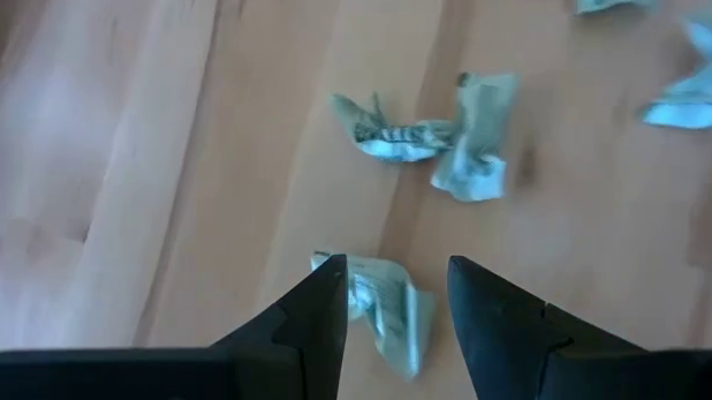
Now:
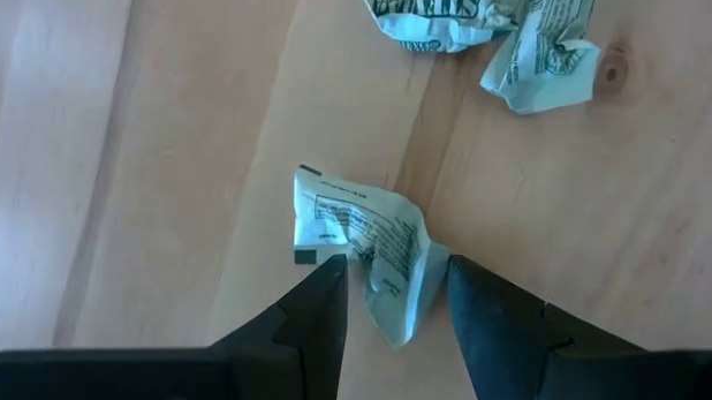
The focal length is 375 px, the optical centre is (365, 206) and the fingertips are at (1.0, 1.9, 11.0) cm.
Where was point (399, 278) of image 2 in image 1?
[399, 324]
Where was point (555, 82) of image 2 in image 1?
[481, 182]
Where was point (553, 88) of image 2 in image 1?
[480, 186]
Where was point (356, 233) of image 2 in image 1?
[362, 294]
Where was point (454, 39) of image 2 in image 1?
[411, 155]
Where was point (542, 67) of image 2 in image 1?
[472, 172]
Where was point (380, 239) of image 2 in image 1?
[380, 295]
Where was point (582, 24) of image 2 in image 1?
[494, 144]
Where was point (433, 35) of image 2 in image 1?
[397, 152]
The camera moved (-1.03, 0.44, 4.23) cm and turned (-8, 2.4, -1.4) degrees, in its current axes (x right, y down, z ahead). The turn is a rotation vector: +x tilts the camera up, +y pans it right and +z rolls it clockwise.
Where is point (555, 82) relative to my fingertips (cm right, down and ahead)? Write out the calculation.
Match in image 1: (481, 182)
Lens distortion: small
Without the rotation = (481, 182) rotated by (8, -2.4, 1.4) degrees = (467, 132)
Shift in x = 467 − 555 = -88 px
Pixels from centre = 467 − 365 = 102 px
Depth = (focal length × move right − pixels from centre × move ahead) / shift = (375 × (-1.03) − 102 × 4.23) / (-88) = (-386.25 − 431.46) / (-88) = -817.71 / (-88) = 9.3 cm
Right of the camera = (x − centre x) × depth / focal length = (555 − 365) × 9.3 / 375 = 4.7 cm
Down from the camera = (y − centre y) × depth / focal length = (82 − 206) × 9.3 / 375 = -3.1 cm
From the fingertips = (right, down, depth) − fingertips = (4.7, -3.1, 9.3) − (1.0, 1.9, 11.0) = (3.7, -5.0, -1.7) cm
Between the fingers? no
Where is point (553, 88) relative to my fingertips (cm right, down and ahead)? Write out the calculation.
Match in image 1: (480, 186)
Lens distortion: small
Without the rotation = (480, 186) rotated by (8, -2.4, 1.4) degrees = (466, 136)
Shift in x = 466 − 553 = -87 px
Pixels from centre = 466 − 365 = 101 px
Depth = (focal length × move right − pixels from centre × move ahead) / shift = (375 × (-1.03) − 101 × 4.23) / (-87) = (-386.25 − 427.23) / (-87) = -813.48 / (-87) = 9.4 cm
Right of the camera = (x − centre x) × depth / focal length = (553 − 365) × 9.4 / 375 = 4.7 cm
Down from the camera = (y − centre y) × depth / focal length = (88 − 206) × 9.4 / 375 = -3.0 cm
From the fingertips = (right, down, depth) − fingertips = (4.7, -3.0, 9.4) − (1.0, 1.9, 11.0) = (3.7, -4.9, -1.6) cm
Between the fingers? no
